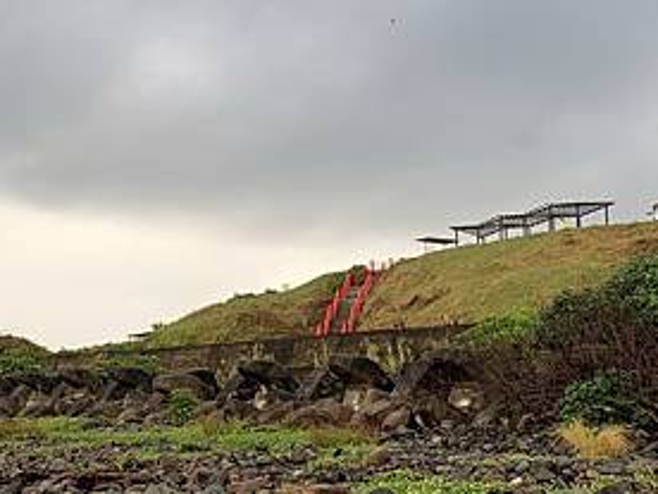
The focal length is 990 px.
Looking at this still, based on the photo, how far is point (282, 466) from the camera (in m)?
8.14

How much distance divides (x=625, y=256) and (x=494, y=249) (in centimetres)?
546

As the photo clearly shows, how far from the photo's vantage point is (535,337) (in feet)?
37.7

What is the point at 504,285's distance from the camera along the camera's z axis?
957 inches

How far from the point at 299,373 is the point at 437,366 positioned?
2.67 meters

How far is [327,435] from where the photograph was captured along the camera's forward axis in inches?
392

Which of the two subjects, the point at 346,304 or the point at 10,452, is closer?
the point at 10,452

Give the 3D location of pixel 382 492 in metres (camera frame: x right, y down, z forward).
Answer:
(0.30, 1.41, 5.87)

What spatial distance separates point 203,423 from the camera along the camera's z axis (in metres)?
11.9

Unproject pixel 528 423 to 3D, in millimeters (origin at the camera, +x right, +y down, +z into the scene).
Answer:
(2010, 1774, 10337)

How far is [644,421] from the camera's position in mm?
9426

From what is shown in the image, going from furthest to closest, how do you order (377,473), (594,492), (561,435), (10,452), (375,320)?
(375,320) > (10,452) > (561,435) > (377,473) > (594,492)

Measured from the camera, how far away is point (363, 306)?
28.7m

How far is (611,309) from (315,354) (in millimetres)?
7546

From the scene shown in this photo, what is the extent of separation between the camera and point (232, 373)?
14.3 m

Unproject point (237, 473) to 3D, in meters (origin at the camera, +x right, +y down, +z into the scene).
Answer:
(-0.71, 1.71, 7.68)

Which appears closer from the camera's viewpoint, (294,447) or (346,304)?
(294,447)

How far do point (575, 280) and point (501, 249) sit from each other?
722 cm

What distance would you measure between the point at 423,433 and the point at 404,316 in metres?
15.0

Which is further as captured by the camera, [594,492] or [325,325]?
[325,325]

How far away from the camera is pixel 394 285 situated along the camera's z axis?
29.3 metres

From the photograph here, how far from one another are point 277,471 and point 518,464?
5.95 ft

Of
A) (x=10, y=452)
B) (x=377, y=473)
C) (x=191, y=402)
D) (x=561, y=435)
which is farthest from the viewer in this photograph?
(x=191, y=402)
